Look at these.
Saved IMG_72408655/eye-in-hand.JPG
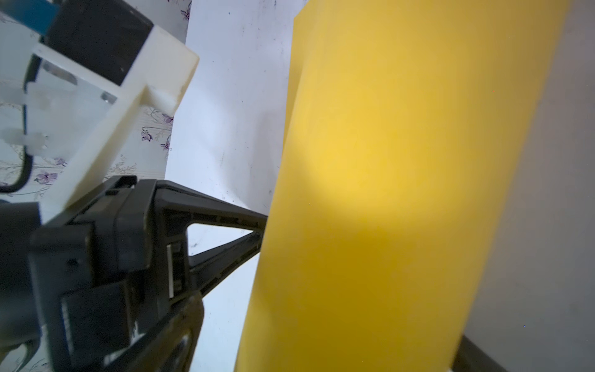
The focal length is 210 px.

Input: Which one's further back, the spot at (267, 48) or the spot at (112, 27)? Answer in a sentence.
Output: That's the spot at (267, 48).
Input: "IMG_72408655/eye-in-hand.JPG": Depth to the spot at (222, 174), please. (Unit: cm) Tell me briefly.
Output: About 21.3 centimetres from the camera.
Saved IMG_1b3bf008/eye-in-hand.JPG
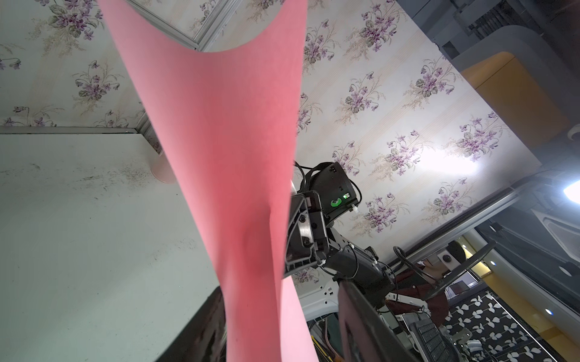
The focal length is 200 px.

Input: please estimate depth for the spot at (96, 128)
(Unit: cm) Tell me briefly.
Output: 68.9 centimetres, roughly.
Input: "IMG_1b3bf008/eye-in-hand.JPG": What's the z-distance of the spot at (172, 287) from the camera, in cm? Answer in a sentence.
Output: It's roughly 53.8 centimetres from the lens.
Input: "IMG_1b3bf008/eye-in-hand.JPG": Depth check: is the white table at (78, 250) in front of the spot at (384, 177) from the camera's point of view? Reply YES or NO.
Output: YES
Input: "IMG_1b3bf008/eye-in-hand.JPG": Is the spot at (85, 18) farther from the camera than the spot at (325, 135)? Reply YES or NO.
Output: NO
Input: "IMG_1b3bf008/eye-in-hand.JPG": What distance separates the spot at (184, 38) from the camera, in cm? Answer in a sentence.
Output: I'd estimate 67.8 centimetres.
